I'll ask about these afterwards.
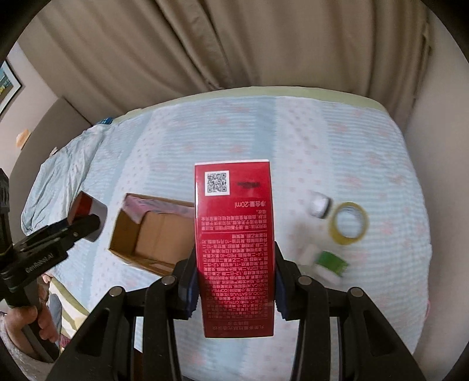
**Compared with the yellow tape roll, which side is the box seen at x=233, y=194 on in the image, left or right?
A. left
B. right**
A

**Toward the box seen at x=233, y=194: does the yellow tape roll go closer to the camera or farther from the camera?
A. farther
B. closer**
B

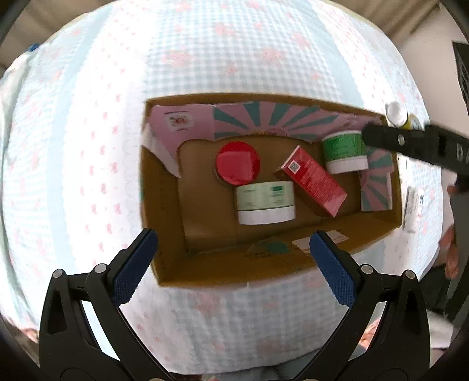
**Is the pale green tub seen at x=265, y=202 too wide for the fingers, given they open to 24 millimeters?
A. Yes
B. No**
A

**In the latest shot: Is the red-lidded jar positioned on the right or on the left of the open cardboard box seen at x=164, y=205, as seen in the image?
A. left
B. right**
B

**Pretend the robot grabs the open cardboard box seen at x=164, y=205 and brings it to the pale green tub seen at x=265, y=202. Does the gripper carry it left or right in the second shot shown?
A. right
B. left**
A

